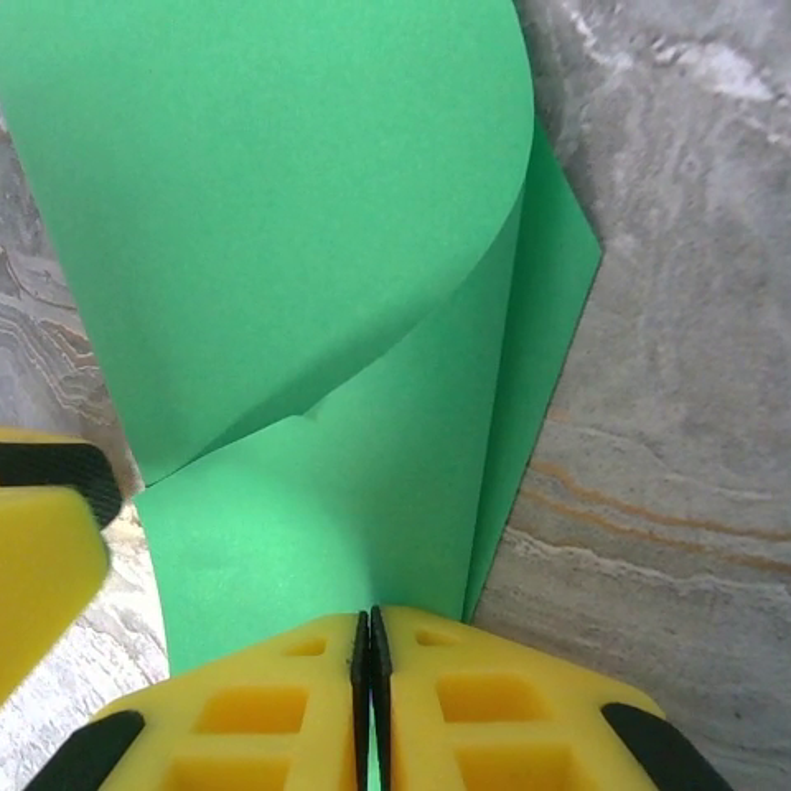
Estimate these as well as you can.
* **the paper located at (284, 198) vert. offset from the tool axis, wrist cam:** up: 5.8 cm
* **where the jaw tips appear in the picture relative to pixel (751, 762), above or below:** above
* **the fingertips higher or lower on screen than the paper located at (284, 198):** lower
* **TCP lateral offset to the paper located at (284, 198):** left: 1.3 cm
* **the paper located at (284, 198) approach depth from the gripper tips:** 2.7 cm
